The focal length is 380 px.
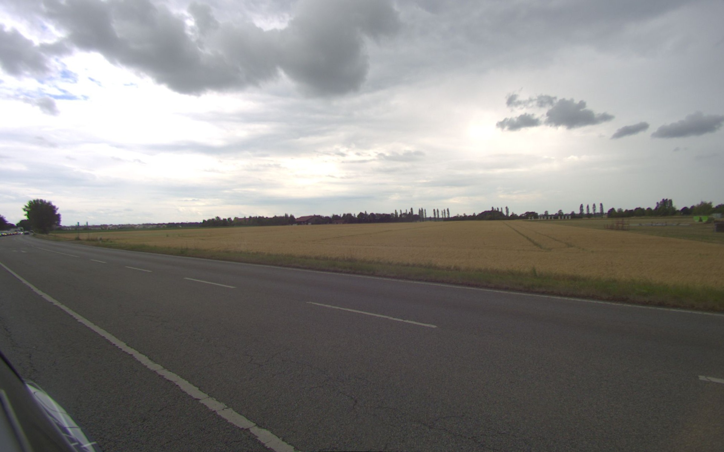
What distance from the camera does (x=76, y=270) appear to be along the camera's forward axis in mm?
14787

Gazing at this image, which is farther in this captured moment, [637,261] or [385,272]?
[637,261]

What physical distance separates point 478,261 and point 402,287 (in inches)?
253

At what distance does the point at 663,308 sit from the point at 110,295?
37.7ft

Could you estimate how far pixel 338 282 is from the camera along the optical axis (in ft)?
35.2

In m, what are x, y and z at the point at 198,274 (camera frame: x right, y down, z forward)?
(-5.42, 1.66, 12.93)

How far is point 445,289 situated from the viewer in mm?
9249

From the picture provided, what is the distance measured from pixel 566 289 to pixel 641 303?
139 cm

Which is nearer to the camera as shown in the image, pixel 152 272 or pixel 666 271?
pixel 666 271

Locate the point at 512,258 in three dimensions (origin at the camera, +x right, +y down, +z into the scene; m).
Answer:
(6.99, 1.45, 16.82)

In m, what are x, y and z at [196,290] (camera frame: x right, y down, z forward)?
(-3.99, 1.60, 9.40)

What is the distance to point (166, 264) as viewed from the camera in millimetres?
17355

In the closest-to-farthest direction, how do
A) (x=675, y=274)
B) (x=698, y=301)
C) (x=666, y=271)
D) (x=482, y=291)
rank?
(x=698, y=301), (x=482, y=291), (x=675, y=274), (x=666, y=271)

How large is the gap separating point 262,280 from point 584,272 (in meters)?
10.1

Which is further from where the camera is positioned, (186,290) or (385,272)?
(385,272)

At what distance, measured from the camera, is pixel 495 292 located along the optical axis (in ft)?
28.6

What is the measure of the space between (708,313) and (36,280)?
17039 mm

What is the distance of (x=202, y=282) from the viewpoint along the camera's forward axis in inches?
425

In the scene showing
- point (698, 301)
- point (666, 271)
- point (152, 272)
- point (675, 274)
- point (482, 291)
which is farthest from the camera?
point (152, 272)

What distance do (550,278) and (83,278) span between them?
549 inches

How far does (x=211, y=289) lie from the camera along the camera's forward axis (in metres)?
9.48

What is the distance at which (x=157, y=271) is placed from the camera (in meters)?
14.2

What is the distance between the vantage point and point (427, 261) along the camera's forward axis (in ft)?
52.4
